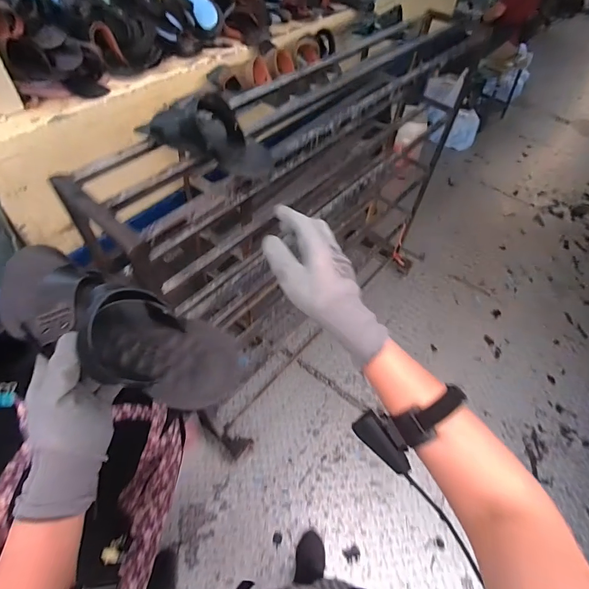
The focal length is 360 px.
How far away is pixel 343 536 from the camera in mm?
1311

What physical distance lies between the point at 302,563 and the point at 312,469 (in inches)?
11.89

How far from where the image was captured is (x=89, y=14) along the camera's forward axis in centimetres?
100.2

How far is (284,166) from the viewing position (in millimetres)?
1054

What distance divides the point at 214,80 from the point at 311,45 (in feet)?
1.081

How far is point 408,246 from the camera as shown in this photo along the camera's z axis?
7.637ft

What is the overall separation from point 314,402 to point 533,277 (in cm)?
160.4

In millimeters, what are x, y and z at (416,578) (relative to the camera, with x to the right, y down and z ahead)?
(421, 983, 1267)

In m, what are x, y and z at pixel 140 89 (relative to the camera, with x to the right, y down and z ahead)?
(-0.419, -0.557, 0.966)

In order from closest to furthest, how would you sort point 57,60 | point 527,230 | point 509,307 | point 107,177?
point 107,177 → point 57,60 → point 509,307 → point 527,230

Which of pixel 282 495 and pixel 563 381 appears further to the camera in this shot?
pixel 563 381

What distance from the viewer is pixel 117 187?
24.22 inches

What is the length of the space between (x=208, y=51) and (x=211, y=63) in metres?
0.070

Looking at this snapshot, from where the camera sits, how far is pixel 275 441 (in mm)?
1489

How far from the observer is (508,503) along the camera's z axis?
319 millimetres

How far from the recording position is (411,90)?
7.798 ft

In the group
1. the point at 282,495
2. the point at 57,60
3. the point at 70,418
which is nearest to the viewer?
the point at 70,418

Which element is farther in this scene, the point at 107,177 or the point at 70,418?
the point at 107,177

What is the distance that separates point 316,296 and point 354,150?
1.226m

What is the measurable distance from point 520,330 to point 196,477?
1723 millimetres

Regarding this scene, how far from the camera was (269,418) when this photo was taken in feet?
5.055

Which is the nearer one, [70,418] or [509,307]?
[70,418]

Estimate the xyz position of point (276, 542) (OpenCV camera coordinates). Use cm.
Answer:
(-6.4, 88.2, 128.4)
